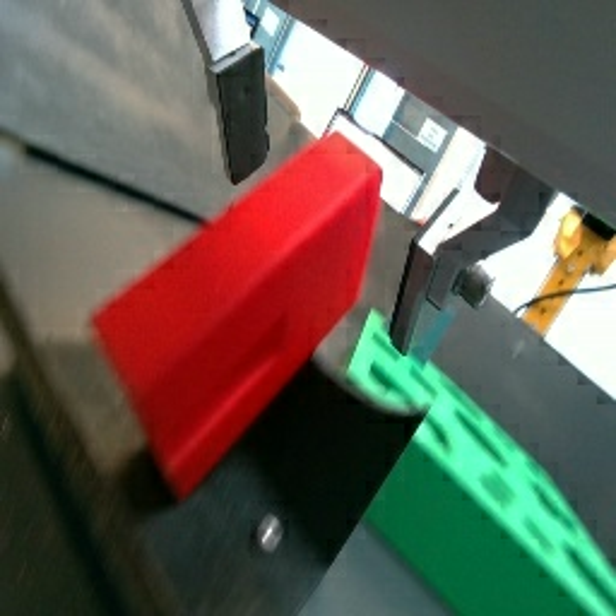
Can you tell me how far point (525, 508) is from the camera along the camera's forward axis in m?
0.25

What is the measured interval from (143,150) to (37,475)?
0.29m

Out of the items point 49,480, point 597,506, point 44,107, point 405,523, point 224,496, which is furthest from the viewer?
point 597,506

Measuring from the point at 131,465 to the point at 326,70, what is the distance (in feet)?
13.63

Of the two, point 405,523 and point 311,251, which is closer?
point 311,251

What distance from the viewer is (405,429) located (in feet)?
0.48

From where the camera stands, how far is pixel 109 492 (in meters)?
0.12

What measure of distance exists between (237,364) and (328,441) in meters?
0.06

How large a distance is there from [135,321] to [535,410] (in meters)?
0.55

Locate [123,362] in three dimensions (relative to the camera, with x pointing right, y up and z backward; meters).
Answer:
(-0.042, -0.010, -0.089)

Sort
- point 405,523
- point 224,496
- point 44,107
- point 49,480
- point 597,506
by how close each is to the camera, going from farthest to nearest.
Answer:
point 597,506 > point 44,107 > point 405,523 > point 224,496 > point 49,480

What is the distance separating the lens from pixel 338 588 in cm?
16.7

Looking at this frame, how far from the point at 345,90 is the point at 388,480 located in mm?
3934

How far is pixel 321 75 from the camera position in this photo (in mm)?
3849

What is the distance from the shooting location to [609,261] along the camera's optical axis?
1.739 ft

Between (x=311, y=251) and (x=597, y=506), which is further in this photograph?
(x=597, y=506)

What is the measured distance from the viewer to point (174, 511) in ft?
0.43

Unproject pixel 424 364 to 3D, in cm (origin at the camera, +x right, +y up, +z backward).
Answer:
(12.4, -4.3, -37.7)

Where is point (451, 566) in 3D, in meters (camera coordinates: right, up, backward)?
(0.084, -0.109, -0.208)

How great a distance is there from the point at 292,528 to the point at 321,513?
1.4 centimetres

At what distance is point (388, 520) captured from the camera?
215 millimetres

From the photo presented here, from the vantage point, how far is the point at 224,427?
13.4cm

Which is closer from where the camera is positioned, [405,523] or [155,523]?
[155,523]
